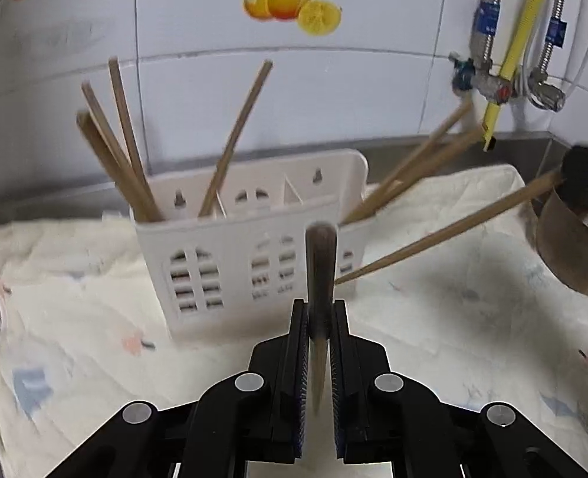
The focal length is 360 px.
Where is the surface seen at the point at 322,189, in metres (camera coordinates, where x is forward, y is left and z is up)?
(0.332, -0.027, 0.045)

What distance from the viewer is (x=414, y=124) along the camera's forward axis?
431 mm

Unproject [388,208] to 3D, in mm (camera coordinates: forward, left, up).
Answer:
(445, -119, 39)

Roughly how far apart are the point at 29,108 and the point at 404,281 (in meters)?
0.436

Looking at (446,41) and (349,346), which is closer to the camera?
(349,346)

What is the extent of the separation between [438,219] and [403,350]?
0.220 m

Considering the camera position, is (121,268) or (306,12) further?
(121,268)

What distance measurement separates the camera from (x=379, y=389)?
76 mm

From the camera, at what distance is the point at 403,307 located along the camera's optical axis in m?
0.365

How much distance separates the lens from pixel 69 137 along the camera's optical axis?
0.977ft

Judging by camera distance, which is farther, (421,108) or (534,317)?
(421,108)

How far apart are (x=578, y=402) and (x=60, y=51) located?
0.597 m

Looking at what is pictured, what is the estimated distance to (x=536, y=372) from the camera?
29.2cm

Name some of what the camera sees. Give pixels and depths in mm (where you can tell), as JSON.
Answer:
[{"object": "quilted mat", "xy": [464, 328], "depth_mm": 342}, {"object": "white plastic utensil holder", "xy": [252, 251], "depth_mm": 266}, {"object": "wooden chopstick", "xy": [321, 275]}]

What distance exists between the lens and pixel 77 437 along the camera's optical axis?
0.229 m

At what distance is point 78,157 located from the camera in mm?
313

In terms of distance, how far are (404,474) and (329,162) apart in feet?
0.935

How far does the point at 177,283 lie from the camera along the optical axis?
26.6 cm
